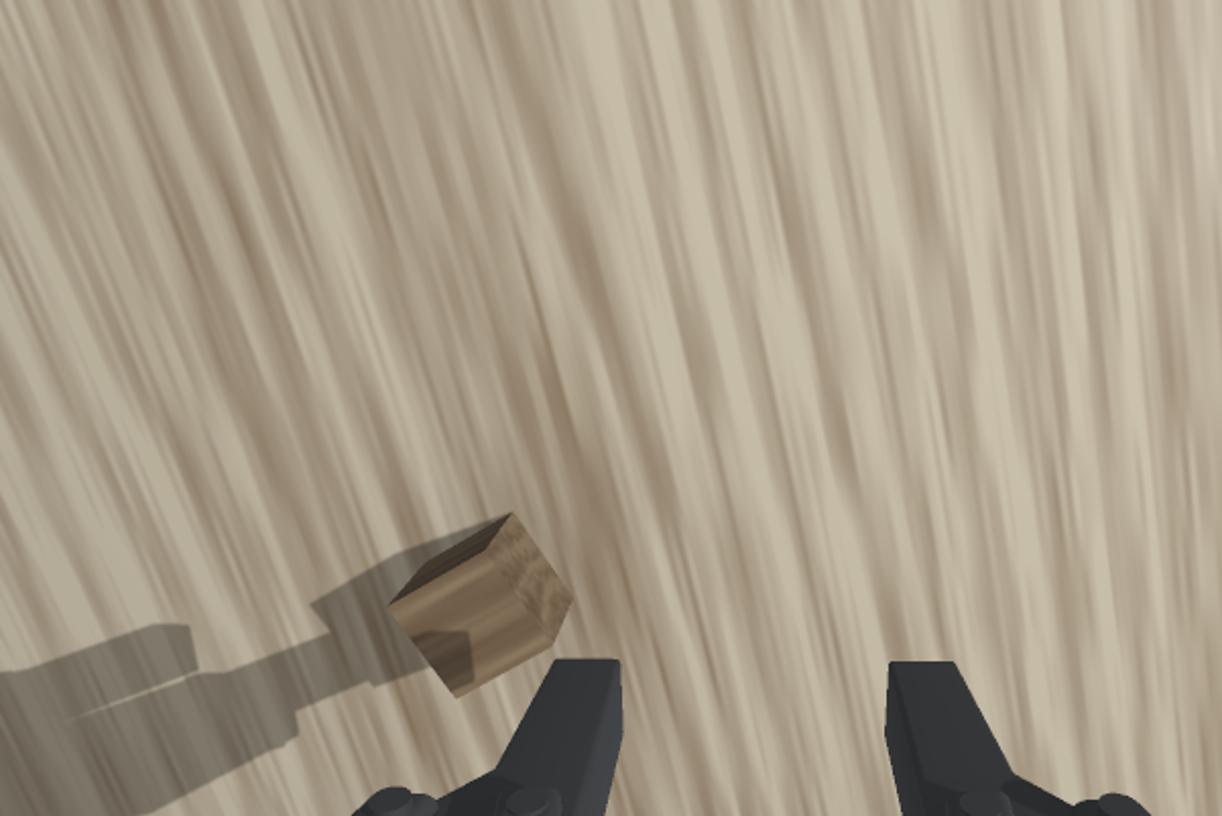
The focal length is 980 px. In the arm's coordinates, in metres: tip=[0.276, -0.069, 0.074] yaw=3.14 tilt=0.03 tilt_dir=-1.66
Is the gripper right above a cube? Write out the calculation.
Cube: at (482, 605)
Where the gripper would land: (754, 474)
Offset right in the image: about -0.065 m
Offset up in the image: about -0.024 m
Image right, in the arm's axes = (cos(yaw), sin(yaw)) = (cos(3.14), sin(3.14)) = (-1.000, 0.002)
Image up, in the arm's axes = (-sin(yaw), cos(yaw)) = (-0.002, -1.000)
Move = offset right * image right + offset up * image up = -0.065 * (-1.000, 0.002) + (-0.024) * (-0.002, -1.000) = (0.065, 0.024) m
Target = tip + move = (0.276, -0.069) + (0.065, 0.024) = (0.341, -0.045) m
Distance to move = sqrt(0.065^2 + 0.024^2) = 0.069 m
Lined up (within 0.02 m)? 0.069 >= 0.02, so no
